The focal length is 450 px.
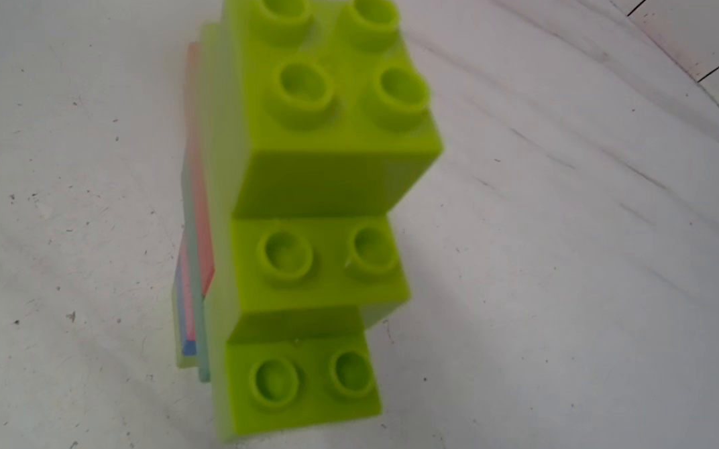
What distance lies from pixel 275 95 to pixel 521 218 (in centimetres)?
23.7

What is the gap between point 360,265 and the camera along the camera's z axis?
8.0cm

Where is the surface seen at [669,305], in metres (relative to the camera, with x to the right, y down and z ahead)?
(0.160, 0.042, 0.297)

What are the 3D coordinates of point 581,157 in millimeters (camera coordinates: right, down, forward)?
(131, -39, 330)

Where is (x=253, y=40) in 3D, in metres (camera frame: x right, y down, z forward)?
(-0.018, -0.028, 0.072)

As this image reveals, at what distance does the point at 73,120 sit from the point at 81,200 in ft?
0.137

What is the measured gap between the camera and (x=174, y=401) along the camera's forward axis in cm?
15.8

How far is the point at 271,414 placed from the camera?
0.082 metres

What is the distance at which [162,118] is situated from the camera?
0.212 m

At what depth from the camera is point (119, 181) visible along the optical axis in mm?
187

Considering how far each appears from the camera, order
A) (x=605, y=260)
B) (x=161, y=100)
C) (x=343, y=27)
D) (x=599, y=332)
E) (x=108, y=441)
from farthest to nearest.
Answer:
1. (x=605, y=260)
2. (x=599, y=332)
3. (x=161, y=100)
4. (x=108, y=441)
5. (x=343, y=27)

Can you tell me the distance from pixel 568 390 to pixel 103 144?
0.801ft

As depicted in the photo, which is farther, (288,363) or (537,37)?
(537,37)

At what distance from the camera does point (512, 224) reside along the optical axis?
0.909 ft

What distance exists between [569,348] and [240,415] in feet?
0.693

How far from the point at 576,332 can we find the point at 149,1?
283 mm

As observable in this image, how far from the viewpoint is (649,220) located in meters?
0.326

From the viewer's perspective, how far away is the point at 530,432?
22.1cm

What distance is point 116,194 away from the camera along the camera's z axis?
183mm

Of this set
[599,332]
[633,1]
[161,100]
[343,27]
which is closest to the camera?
[343,27]

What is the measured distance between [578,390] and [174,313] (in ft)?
0.628

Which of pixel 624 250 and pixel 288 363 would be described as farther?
pixel 624 250

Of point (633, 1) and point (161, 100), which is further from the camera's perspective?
point (633, 1)
